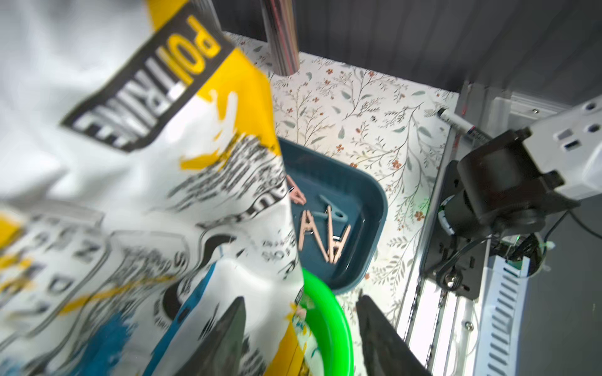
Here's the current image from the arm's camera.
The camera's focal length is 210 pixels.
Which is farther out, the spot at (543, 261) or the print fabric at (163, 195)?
Given the spot at (543, 261) and the print fabric at (163, 195), the farther one from the lens is the spot at (543, 261).
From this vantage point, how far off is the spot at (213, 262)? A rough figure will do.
The camera is separated from the spot at (213, 262) by 0.15 meters.
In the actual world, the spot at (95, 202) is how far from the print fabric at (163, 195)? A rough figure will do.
Taking depth into account, the spot at (95, 202) and the print fabric at (163, 195) are 0.02 meters apart.
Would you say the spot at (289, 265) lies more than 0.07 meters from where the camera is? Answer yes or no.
Yes
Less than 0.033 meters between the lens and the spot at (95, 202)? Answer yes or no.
No
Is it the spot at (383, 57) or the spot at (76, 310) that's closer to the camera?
For the spot at (383, 57) versus the spot at (76, 310), closer to the camera is the spot at (76, 310).
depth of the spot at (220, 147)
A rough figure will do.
The depth at the spot at (220, 147) is 0.09 meters.
